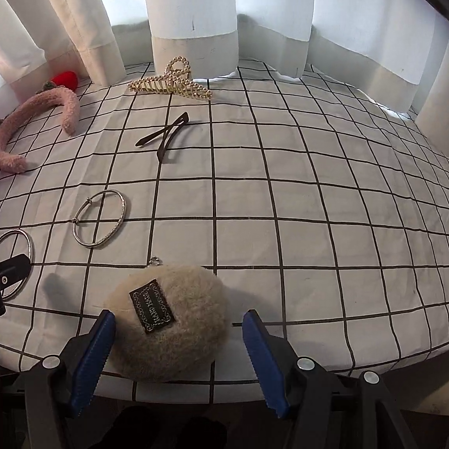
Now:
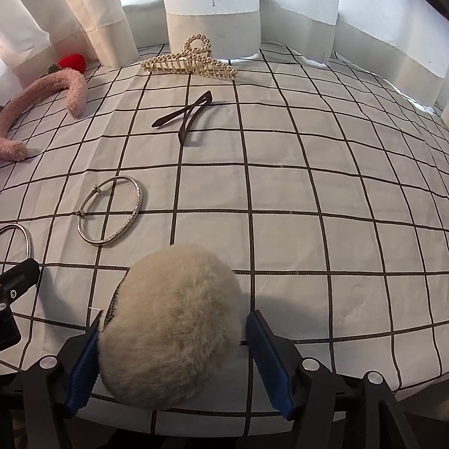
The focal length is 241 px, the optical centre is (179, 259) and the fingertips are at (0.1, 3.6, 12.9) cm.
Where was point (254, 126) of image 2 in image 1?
[223, 144]
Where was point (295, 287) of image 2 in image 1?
[251, 280]
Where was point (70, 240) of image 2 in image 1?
[66, 243]
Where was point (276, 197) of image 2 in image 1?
[237, 206]
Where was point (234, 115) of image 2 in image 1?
[206, 134]
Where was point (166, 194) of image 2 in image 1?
[146, 205]
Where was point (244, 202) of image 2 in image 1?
[209, 211]
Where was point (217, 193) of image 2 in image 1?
[187, 203]
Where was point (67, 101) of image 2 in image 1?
[62, 119]
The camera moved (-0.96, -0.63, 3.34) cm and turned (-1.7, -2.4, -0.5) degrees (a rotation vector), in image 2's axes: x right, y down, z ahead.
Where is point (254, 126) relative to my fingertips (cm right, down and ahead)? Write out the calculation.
Same point in image 1: (223, 144)
Lens distortion: too large to triangulate
Depth by eye ~ 16.9 cm
Right of the camera ~ 6.2 cm
Down from the camera ~ -10.8 cm
Offset = (right, down, depth) - fingertips = (6.2, -10.8, 16.9) - (0.1, 3.6, 12.9) = (6.1, -14.4, 4.0) cm
Would the fingertips close on that exact spot? no
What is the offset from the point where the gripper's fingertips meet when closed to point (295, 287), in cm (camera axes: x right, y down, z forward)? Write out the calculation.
Same point in image 1: (251, 280)
Lens distortion: too large to triangulate
Depth by eye ~ 12.4 cm
Right of the camera ~ 6.6 cm
Down from the camera ~ 1.6 cm
Offset = (right, down, depth) - fingertips = (6.6, 1.6, 12.4) - (0.1, 3.6, 12.9) = (6.5, -2.0, -0.5) cm
Would the fingertips close on that exact spot? no
